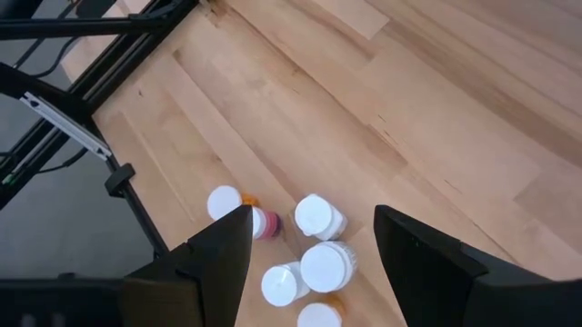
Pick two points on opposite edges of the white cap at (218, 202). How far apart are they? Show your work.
Real span ≈ 4.5 cm
Edges: (207, 210), (237, 190)
Span in pixels = √((237 − 207)² + (210 − 190)²) = 36 px
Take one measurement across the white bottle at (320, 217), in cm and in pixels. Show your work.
Real span ≈ 4.0 cm
Edges: (306, 234), (331, 204)
Span in pixels = √((331 − 306)² + (234 − 204)²) = 39 px
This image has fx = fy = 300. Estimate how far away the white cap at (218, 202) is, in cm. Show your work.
Distance = focal length × real span ÷ span in pixels = 300 × 4.5 ÷ 36 = 37.5 cm
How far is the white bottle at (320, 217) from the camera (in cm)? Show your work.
Distance = focal length × real span ÷ span in pixels = 300 × 4.0 ÷ 39 = 30.8 cm
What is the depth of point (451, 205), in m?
0.344
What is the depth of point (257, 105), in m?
0.458
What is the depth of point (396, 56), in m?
0.406
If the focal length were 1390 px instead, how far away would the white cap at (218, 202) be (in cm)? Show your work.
Distance = focal length × real span ÷ span in pixels = 1390 × 4.5 ÷ 36 = 173.8 cm
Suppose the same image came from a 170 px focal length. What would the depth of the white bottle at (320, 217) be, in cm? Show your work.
Distance = focal length × real span ÷ span in pixels = 170 × 4.0 ÷ 39 = 17.4 cm
